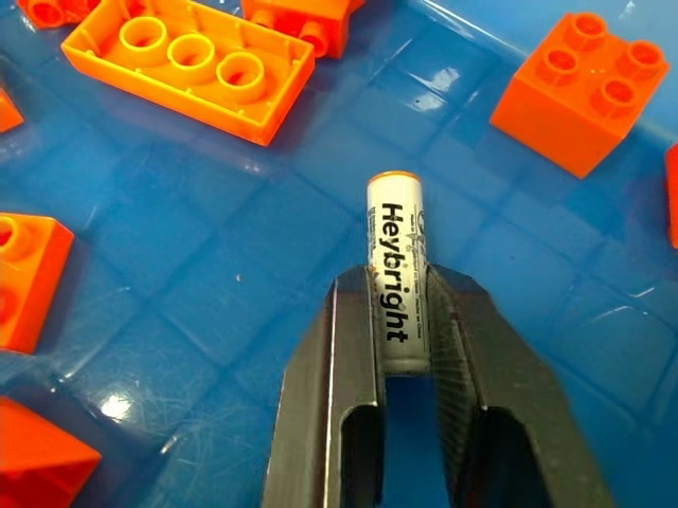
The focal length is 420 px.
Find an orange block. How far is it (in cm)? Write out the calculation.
Location: (577, 95)
Opposite edges: (530, 57), (633, 122)
Size in pixels = √((633 - 530)² + (122 - 57)²) = 122 px
Actual size ≈ 3.4 cm
Distance = focal length × actual size / size in pixels = 420 × 3.4 / 122 = 11.7 cm
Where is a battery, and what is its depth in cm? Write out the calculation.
Location: (396, 240)
Opposite edges: (394, 170), (401, 373)
Size in pixels = √((401 - 394)² + (373 - 170)²) = 203 px
Actual size ≈ 4.9 cm
Distance = focal length × actual size / size in pixels = 420 × 4.9 / 203 = 10.1 cm
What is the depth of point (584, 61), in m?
0.12
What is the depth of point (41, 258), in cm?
10.0
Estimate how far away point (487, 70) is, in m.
0.15
